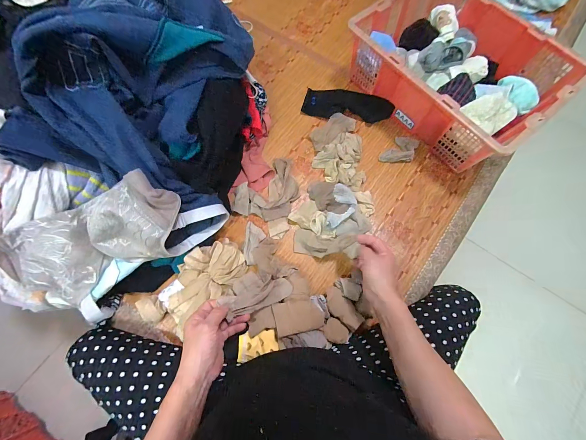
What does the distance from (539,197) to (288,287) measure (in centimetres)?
134.2

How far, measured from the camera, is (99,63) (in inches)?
17.49

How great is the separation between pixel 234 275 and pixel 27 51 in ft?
1.613

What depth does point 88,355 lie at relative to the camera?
47.4cm

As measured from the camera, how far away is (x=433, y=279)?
0.603m

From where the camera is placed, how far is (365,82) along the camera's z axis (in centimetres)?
69.9

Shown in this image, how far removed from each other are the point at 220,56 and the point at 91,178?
0.346 m

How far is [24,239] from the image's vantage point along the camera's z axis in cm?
45.0

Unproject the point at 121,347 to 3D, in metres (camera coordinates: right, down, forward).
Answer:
(-0.326, 0.243, 0.488)

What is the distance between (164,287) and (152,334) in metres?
0.100

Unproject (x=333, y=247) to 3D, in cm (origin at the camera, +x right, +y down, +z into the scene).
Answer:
(8.9, 6.0, 56.2)

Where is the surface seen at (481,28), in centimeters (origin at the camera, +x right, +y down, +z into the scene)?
(48.9, -49.7, 66.5)

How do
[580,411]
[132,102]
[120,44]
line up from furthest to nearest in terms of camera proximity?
[580,411] → [132,102] → [120,44]

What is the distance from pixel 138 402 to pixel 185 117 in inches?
20.30

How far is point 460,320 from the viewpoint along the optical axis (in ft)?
1.697

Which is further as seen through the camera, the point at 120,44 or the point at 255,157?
the point at 255,157

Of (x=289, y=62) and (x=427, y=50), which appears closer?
(x=427, y=50)

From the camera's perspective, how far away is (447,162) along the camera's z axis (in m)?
0.649

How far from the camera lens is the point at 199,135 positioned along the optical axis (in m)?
0.514

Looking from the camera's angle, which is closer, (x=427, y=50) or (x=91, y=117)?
(x=91, y=117)

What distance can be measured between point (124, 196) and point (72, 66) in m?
0.227

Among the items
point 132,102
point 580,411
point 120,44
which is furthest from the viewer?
point 580,411

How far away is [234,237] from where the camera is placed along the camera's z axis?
0.624 m
